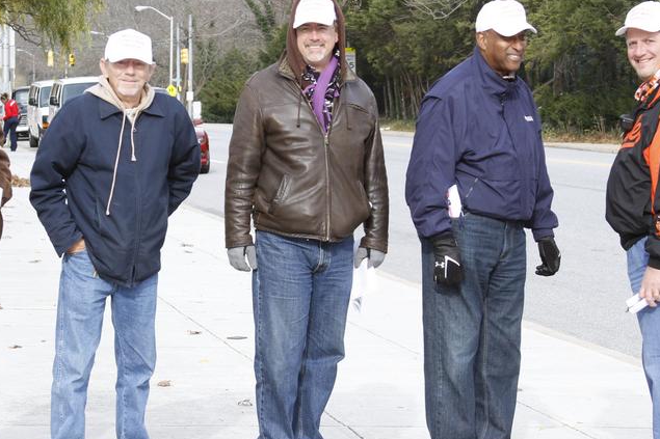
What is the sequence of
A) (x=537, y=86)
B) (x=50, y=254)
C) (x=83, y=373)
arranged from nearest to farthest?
(x=83, y=373)
(x=50, y=254)
(x=537, y=86)

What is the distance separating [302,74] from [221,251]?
28.3 ft

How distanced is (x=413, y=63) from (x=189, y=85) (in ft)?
55.3

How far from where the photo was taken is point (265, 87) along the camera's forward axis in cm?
559

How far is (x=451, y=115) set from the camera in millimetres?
5681

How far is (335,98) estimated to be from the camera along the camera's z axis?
18.6ft

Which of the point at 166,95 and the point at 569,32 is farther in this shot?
the point at 569,32

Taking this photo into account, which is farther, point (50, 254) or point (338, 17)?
point (50, 254)

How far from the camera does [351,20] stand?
60.7 m

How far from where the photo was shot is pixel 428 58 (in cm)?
5801

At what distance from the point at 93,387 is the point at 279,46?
60.3m

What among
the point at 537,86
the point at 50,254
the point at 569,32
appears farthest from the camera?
the point at 537,86

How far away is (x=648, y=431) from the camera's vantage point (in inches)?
269

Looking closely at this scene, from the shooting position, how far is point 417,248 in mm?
15245

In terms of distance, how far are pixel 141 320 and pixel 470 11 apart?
48499 millimetres

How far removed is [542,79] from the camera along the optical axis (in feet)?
175

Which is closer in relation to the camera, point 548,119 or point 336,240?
point 336,240

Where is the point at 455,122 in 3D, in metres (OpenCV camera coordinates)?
(0.51, -0.39, 5.68)

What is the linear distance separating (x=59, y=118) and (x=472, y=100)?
1.68 metres

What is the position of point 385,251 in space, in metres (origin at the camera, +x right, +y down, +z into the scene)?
(0.23, 0.14, 5.87)

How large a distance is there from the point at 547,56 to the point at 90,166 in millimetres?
39668

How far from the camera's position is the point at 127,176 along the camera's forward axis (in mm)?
5503

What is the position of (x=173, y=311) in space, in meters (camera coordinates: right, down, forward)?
(-1.17, 0.69, 10.29)
